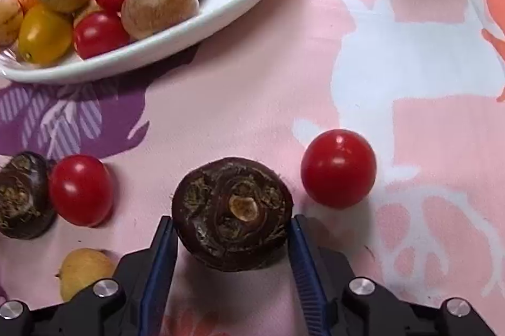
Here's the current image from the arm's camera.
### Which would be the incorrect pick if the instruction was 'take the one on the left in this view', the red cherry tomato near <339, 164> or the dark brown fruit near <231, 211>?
the red cherry tomato

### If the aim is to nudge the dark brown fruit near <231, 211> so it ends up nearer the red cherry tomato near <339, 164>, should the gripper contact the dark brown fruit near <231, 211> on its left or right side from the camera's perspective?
left

